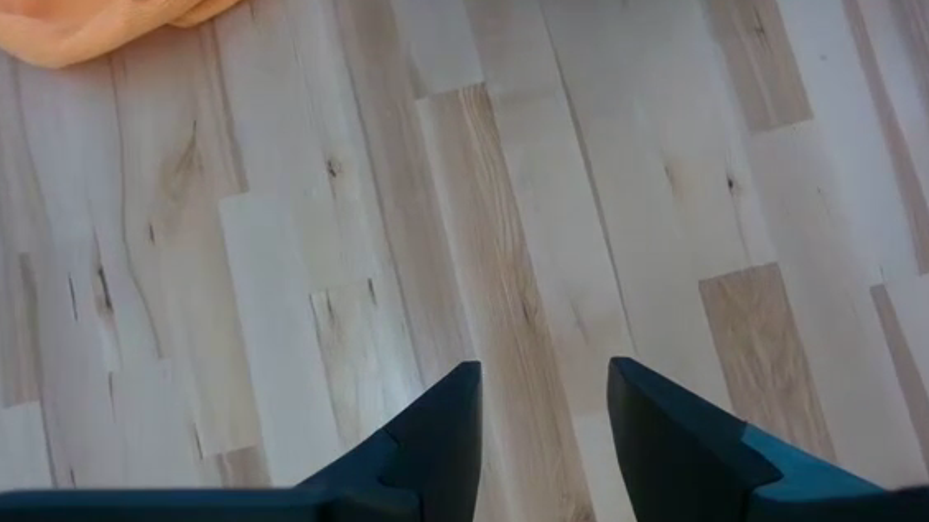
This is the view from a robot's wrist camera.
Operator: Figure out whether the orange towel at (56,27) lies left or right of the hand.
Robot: Left.
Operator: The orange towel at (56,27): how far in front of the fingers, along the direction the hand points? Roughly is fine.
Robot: Approximately 25 cm.
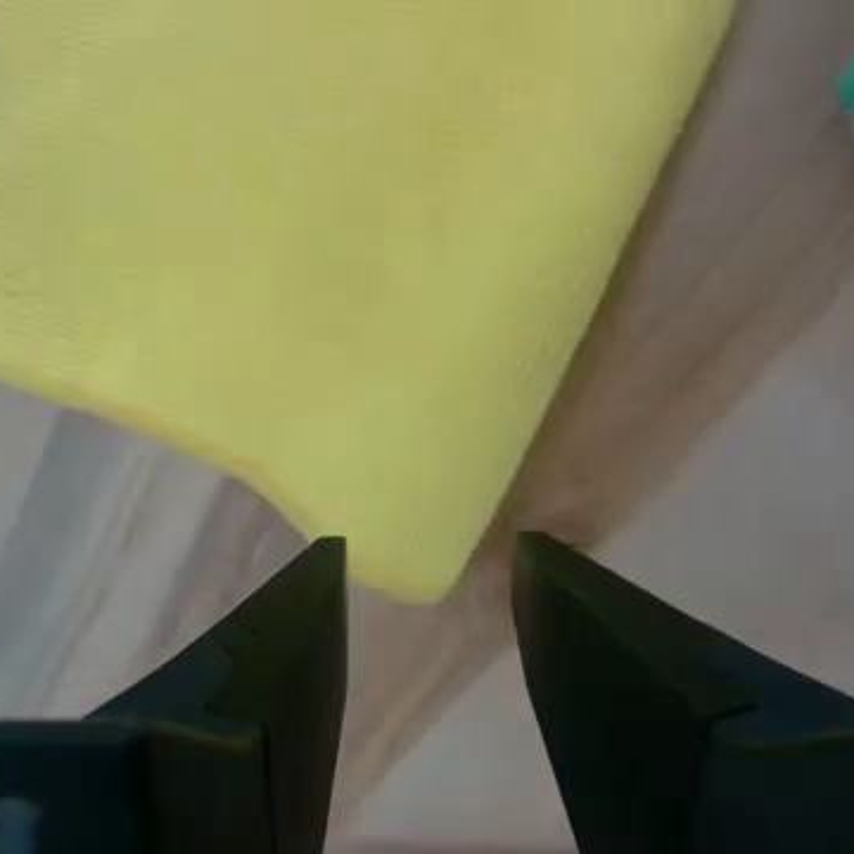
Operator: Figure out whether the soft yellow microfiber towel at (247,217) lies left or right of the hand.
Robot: Left.
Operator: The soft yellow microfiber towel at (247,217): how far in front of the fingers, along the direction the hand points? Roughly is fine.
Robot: Approximately 7 cm.
